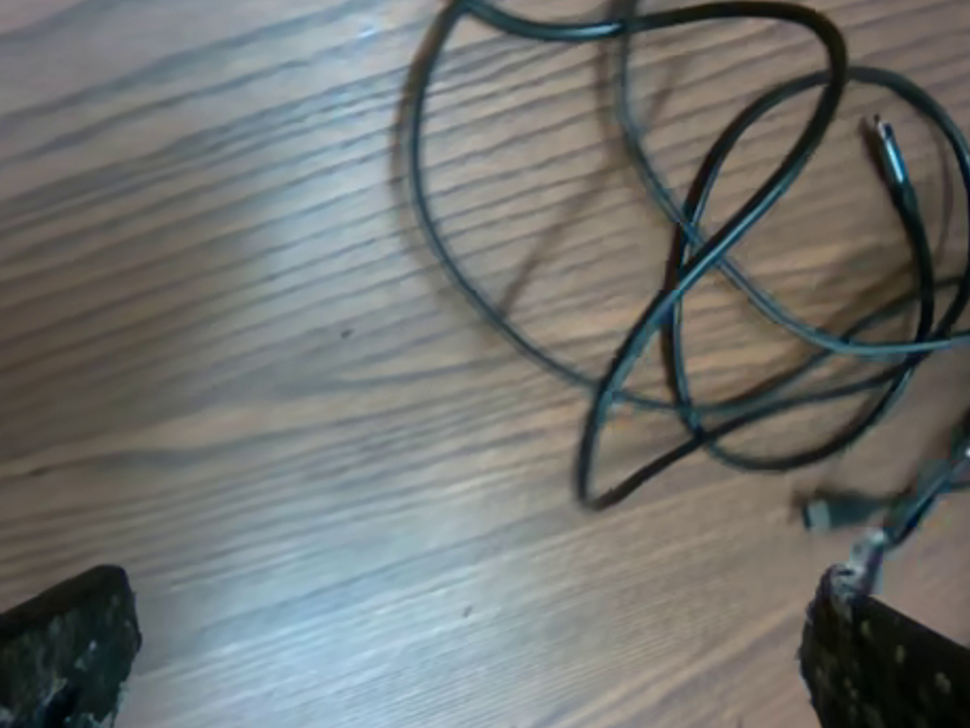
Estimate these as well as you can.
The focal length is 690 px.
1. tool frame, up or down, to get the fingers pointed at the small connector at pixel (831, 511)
down
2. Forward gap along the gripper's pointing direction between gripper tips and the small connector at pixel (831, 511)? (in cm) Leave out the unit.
18.2
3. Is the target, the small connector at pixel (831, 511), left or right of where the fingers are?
right
